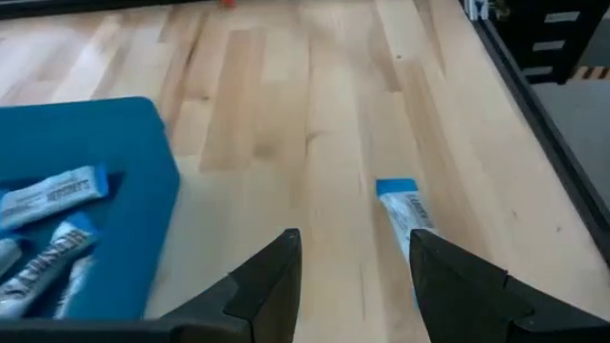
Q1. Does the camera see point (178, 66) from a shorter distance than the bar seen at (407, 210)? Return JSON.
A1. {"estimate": false}

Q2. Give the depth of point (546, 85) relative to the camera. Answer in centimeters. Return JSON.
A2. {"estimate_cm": 57}

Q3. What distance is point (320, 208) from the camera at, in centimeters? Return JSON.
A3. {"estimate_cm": 26}

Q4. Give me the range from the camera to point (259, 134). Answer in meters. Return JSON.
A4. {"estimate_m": 0.32}

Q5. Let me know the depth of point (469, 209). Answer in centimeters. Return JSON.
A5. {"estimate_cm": 25}

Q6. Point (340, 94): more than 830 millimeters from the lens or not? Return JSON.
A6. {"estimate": false}

